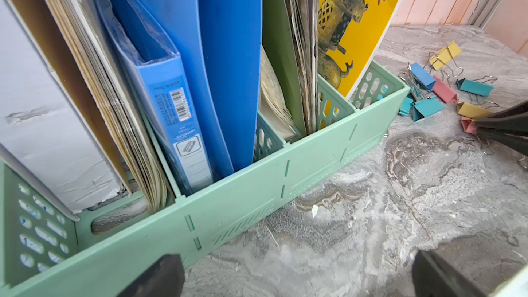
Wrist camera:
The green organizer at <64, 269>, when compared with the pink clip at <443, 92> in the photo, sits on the left.
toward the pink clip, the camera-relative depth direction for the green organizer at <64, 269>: farther
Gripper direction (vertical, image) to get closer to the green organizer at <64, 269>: down.
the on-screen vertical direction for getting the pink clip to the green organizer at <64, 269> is down
